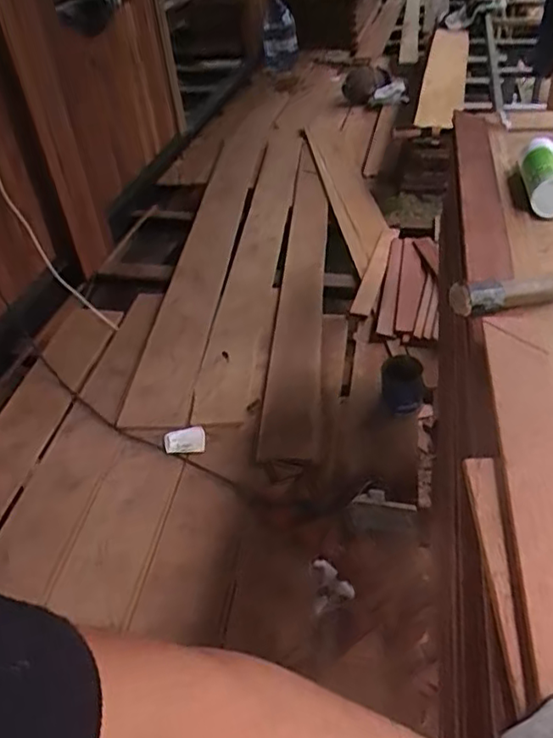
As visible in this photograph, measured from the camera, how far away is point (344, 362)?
1.85m

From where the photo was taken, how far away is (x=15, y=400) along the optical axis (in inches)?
68.38

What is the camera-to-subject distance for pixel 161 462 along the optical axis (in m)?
1.55

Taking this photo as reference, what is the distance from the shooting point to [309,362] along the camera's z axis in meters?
1.72

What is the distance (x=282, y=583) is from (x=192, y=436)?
0.47 metres

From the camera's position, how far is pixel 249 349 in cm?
181.9

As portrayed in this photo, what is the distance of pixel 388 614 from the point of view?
1210 mm

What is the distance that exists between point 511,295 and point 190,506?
986mm

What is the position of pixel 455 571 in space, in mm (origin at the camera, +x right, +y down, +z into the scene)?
(369, 417, 1234)

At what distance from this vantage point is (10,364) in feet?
6.00

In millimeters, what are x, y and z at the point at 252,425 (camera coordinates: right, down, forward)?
(-64, 148, 1604)

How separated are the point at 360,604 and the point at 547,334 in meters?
0.75

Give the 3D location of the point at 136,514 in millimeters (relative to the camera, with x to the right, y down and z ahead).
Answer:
(-343, 355, 1489)

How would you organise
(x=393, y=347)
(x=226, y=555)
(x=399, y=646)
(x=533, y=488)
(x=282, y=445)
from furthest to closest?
(x=393, y=347) → (x=282, y=445) → (x=226, y=555) → (x=399, y=646) → (x=533, y=488)

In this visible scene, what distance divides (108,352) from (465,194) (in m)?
1.28

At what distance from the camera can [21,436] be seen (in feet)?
5.08

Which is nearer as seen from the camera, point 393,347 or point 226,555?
point 226,555

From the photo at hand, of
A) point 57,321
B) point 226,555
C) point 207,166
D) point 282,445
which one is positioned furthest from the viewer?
point 207,166

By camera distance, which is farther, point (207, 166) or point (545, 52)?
point (207, 166)

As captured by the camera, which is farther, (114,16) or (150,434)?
(114,16)

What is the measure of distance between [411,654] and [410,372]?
67.0 cm

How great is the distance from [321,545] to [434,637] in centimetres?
28.6

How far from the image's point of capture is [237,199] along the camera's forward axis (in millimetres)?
2549
